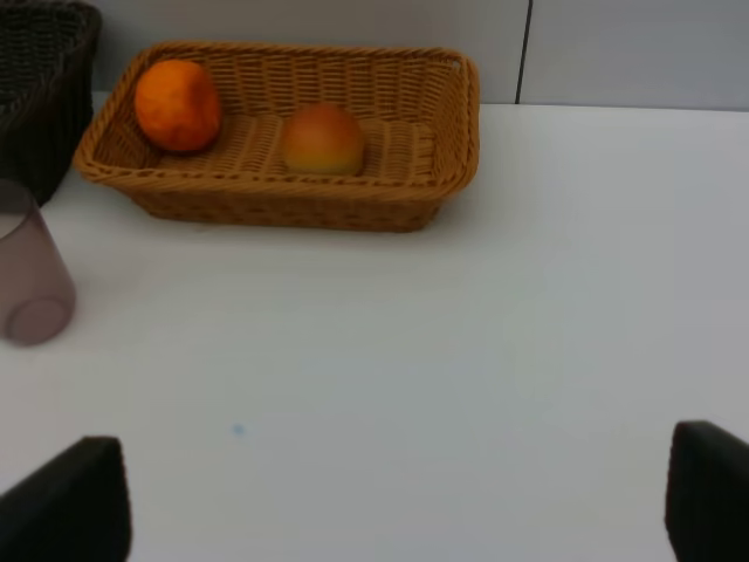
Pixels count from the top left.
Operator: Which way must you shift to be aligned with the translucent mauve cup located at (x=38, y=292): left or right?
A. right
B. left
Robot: B
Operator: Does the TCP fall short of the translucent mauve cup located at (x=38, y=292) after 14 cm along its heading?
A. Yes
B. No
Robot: A
